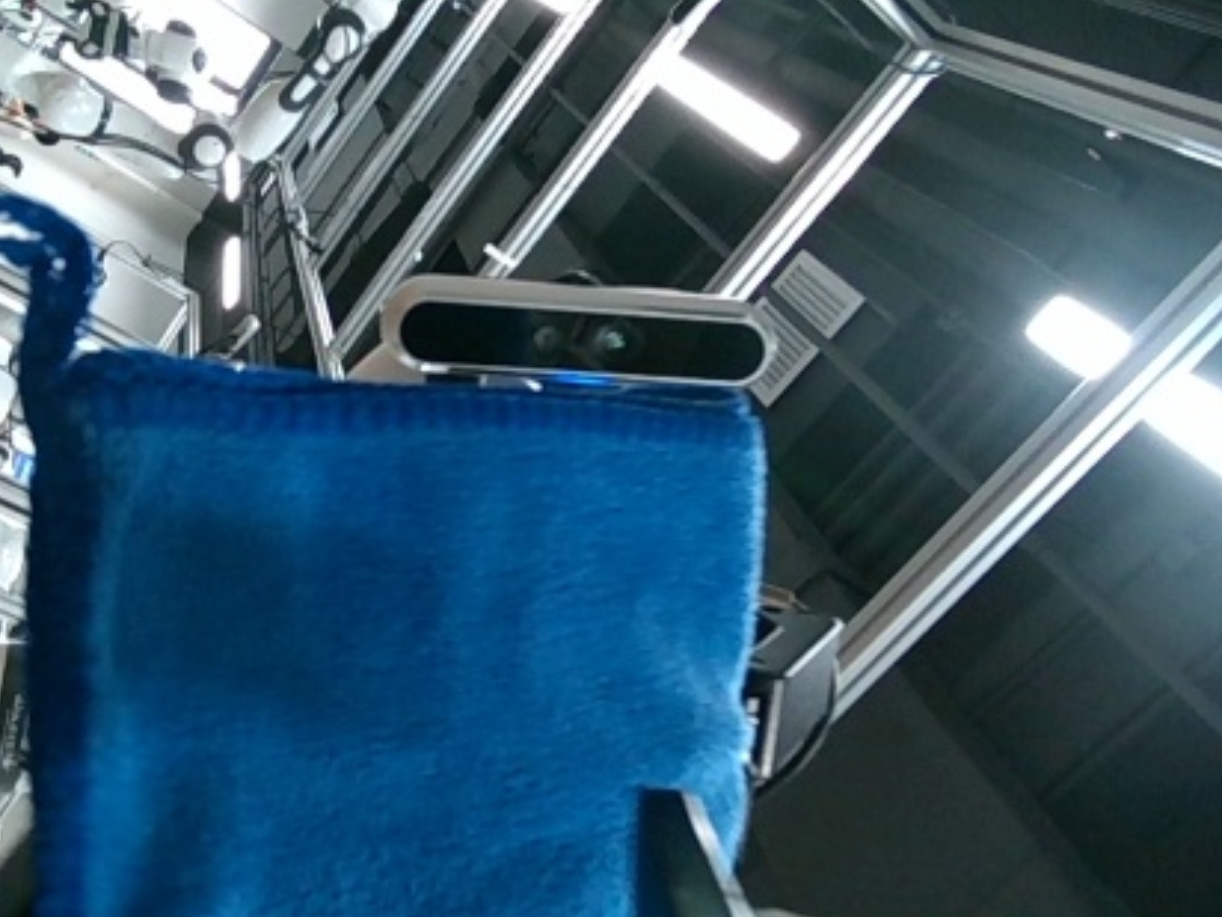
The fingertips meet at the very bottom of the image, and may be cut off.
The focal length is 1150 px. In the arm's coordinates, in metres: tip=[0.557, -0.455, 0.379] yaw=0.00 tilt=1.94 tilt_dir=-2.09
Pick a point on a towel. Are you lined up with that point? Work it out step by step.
Towel: at (381, 645)
Where the gripper would land if it went straight down: left of the picture
Offset right in the picture ≈ 0.041 m
Offset up in the picture ≈ -0.003 m
Picture right, in the arm's axes = (cos(yaw), sin(yaw)) = (cos(0.00), sin(0.00)) = (1.000, 0.000)
Picture up, in the arm's axes = (-sin(yaw), cos(yaw)) = (0.000, 1.000)
Move = offset right * picture right + offset up * picture up = 0.041 * (1.000, 0.000) + (-0.003) * (0.000, 1.000) = (0.041, -0.003) m
Goal = tip + move = (0.557, -0.455) + (0.041, -0.003) = (0.598, -0.458) m
Distance to move = sqrt(0.041^2 + (-0.003)^2) = 0.041 m
Lined up (within 0.02 m)? 0.041 >= 0.02, so no
